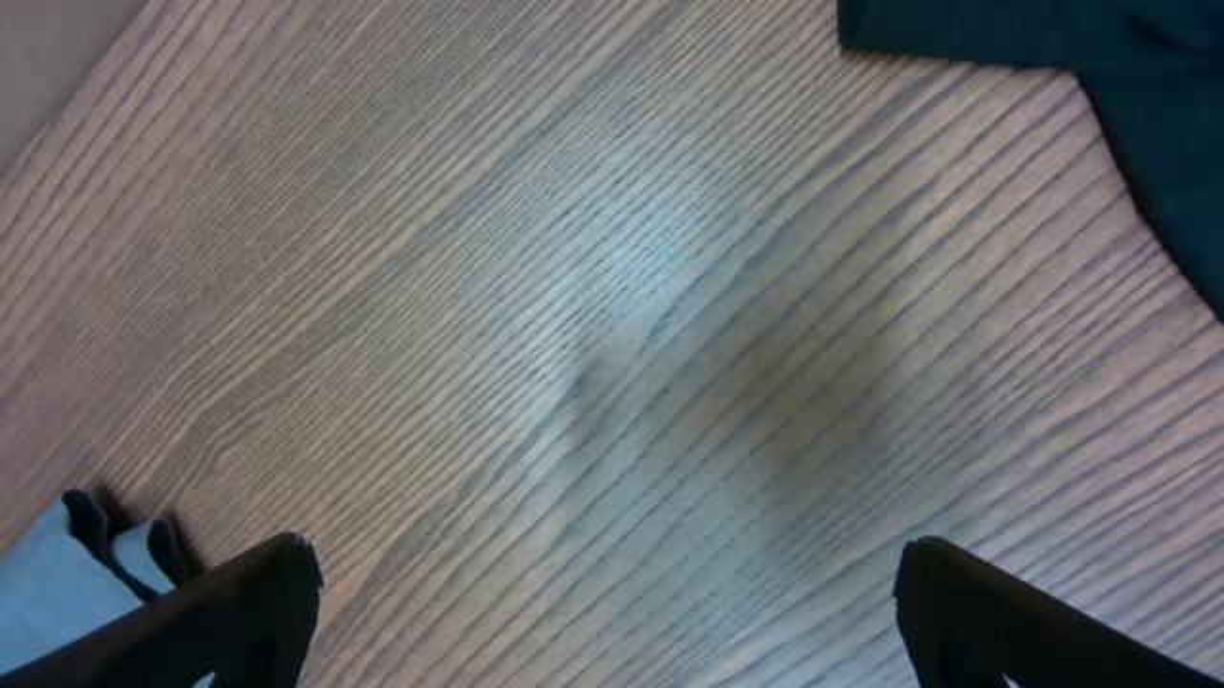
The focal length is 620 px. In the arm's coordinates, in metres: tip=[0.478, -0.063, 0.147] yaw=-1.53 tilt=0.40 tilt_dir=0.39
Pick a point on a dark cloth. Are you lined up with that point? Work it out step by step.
Dark cloth: at (1140, 46)
Spot straight below the gripper: (663, 408)
Error right in the image ≈ 0.160 m
Error up in the image ≈ 0.130 m
Image right, in the arm's axes = (cos(yaw), sin(yaw)) = (cos(-1.53), sin(-1.53)) = (0.041, -0.999)
Image up, in the arm's axes = (-sin(yaw), cos(yaw)) = (0.999, 0.041)
Move = error right × image right + error up × image up = 0.160 × (0.041, -0.999) + 0.130 × (0.999, 0.041) = (0.136, -0.155) m
Goal = tip + move = (0.478, -0.063) + (0.136, -0.155) = (0.614, -0.218) m
Distance to move = √(0.136² + (-0.155)²) = 0.206 m
Lined up (within 0.02 m)? 0.206 ≥ 0.02, so no
